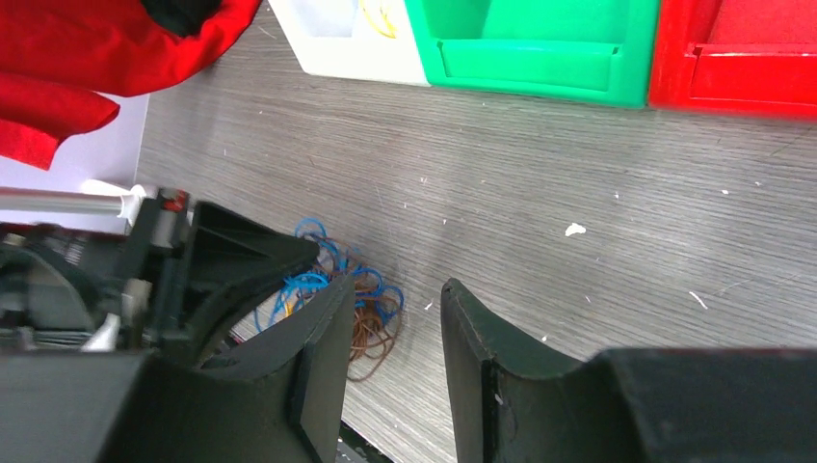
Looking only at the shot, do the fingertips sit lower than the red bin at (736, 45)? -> Yes.
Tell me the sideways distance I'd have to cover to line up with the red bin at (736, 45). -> Estimate: 12.5cm to the right.
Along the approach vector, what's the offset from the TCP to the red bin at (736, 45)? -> About 6.8cm.
